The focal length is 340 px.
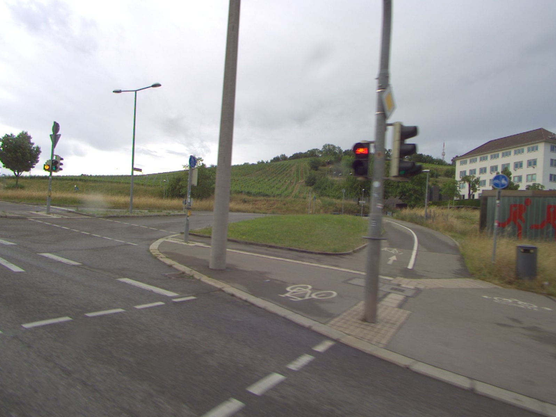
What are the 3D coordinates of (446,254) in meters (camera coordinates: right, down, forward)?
(6.49, 1.71, 13.23)

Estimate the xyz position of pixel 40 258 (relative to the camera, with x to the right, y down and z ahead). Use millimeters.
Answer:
(-5201, 1062, 7474)

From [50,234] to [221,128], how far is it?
774 cm

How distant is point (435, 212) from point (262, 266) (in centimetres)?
2195

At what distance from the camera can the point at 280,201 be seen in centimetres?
5575

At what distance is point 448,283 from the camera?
9023 millimetres

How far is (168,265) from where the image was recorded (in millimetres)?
8611

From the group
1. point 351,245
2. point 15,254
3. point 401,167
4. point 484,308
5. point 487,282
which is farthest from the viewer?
point 351,245

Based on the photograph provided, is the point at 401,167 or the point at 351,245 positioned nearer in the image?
the point at 401,167

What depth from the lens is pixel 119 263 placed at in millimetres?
8230

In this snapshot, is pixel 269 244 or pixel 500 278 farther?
pixel 269 244

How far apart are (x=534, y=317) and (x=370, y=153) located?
179 inches

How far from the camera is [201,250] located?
11.3 metres

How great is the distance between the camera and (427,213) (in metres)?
25.9

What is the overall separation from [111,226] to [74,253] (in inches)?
301

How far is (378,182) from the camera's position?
5.51 meters

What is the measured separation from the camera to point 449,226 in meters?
22.5

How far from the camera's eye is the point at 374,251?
5.40 m

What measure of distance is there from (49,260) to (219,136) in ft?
15.3

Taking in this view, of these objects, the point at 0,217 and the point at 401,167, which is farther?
the point at 0,217

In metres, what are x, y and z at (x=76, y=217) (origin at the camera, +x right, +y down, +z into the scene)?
(-10.52, 0.46, 17.87)

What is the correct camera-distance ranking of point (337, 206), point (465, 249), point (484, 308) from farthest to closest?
point (337, 206), point (465, 249), point (484, 308)

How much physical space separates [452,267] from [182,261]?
8.44 m
